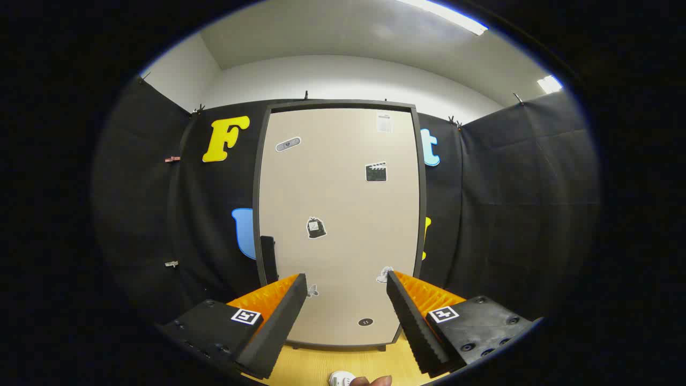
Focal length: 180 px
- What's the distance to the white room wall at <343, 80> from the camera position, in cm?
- Looks like 89 cm.
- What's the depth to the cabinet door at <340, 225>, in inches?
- Close to 13 in.
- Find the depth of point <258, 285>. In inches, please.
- It's about 28 in away.
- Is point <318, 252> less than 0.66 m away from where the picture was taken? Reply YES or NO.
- YES.
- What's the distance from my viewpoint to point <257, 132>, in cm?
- 74 cm from the camera.
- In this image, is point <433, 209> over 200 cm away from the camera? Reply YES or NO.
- NO.
